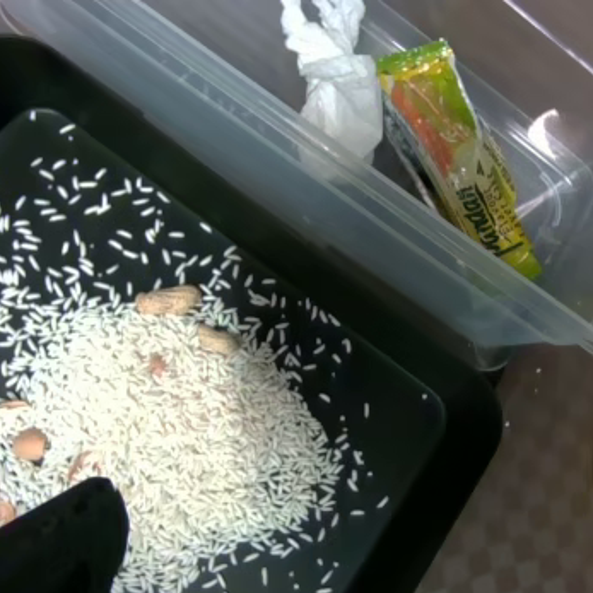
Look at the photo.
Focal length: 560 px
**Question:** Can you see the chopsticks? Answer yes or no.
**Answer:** No.

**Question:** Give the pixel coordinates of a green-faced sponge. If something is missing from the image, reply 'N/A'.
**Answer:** N/A

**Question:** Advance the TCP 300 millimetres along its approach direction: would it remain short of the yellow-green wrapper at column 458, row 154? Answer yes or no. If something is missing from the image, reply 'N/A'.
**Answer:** No.

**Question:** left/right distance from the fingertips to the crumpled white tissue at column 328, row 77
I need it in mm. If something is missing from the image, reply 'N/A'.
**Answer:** 17 to the left

